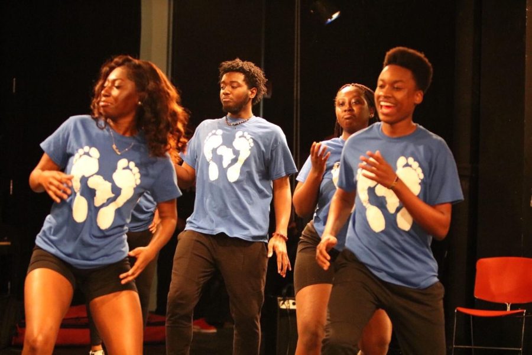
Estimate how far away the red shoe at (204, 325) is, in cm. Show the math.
Edges: (192, 326), (216, 328)
Physical size across the view ≈ 23.4 cm
Size in pixels = sqrt((216 - 192)^2 + (328 - 326)^2) = 24 px
Focal length ≈ 710 px
Distance = focal length * physical size / size in pixels = 710 * 23.4 / 24 = 692.2 cm
